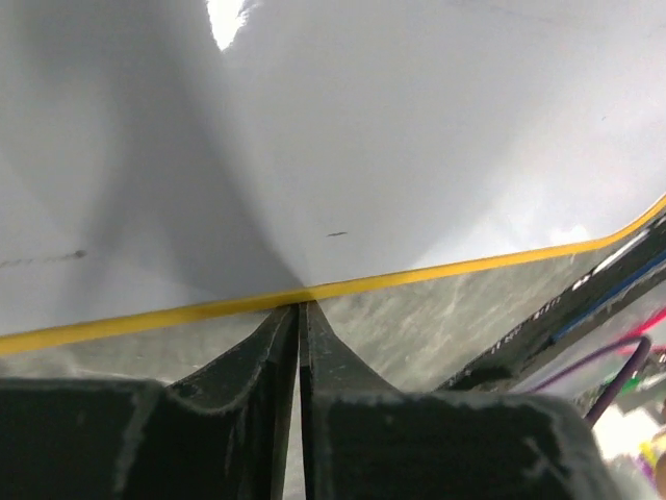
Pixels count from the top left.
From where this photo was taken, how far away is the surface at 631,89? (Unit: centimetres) The camera is 13.4 cm from the surface at 631,89.
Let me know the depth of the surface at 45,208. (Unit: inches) Depth: 3.5 in.
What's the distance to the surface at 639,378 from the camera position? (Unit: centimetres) 69.4 cm, roughly.
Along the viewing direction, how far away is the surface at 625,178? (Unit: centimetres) Somewhere near 17.9 cm.
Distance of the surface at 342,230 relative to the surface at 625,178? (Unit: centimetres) approx 12.4 cm
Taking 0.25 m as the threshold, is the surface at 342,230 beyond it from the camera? no
